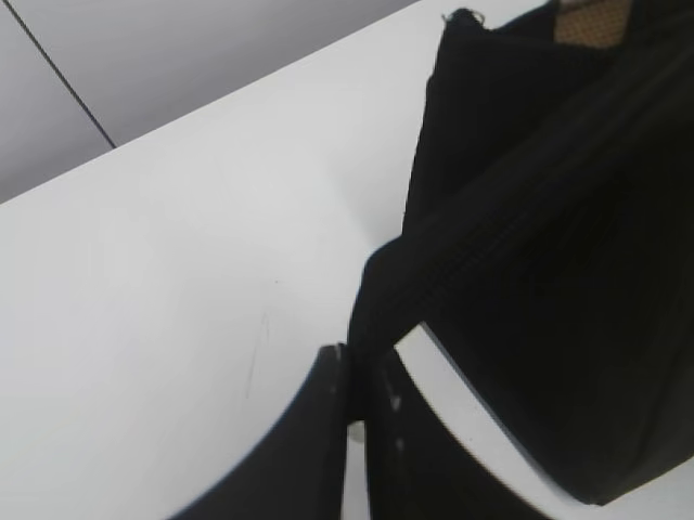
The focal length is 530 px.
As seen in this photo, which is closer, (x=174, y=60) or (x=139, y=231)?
(x=139, y=231)

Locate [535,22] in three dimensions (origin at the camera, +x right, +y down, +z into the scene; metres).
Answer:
(0.065, -0.078, 0.189)

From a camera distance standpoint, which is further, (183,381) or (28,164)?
(28,164)

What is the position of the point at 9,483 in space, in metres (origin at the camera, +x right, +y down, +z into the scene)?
(-0.182, 0.128, 0.285)

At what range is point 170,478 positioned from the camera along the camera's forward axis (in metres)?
0.274

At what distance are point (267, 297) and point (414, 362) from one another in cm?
9.9

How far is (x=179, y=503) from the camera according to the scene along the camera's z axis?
26.5 cm

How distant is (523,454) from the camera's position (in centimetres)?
26.7

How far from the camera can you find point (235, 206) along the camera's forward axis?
38.5 cm

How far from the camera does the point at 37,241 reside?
1.276 feet

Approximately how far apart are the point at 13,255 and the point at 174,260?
0.410 feet

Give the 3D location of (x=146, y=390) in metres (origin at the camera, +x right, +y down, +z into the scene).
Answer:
(-0.116, 0.083, 0.304)

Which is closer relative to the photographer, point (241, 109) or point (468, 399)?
point (468, 399)

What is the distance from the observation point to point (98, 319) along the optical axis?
0.338 metres

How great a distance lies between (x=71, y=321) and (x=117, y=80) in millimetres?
259

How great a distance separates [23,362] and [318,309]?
182 millimetres

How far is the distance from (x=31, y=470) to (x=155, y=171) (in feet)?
0.730

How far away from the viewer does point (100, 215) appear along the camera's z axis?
39.6cm

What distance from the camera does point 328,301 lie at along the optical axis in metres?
0.325

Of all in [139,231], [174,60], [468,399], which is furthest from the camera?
[174,60]

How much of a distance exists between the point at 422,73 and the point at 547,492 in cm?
33.7

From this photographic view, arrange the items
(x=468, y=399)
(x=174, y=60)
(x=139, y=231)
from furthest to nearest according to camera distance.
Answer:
(x=174, y=60) > (x=139, y=231) > (x=468, y=399)

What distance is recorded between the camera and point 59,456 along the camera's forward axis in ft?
0.957
